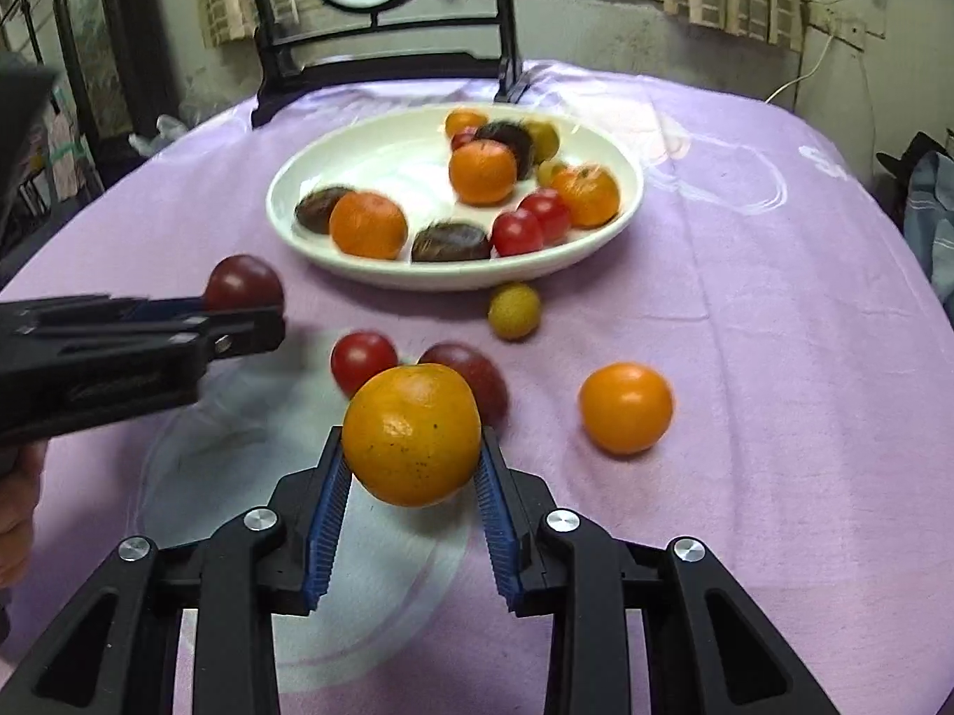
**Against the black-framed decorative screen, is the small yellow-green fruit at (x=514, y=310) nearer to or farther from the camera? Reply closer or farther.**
closer

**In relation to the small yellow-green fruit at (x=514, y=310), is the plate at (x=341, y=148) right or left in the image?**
left

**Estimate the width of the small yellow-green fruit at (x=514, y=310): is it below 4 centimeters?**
yes

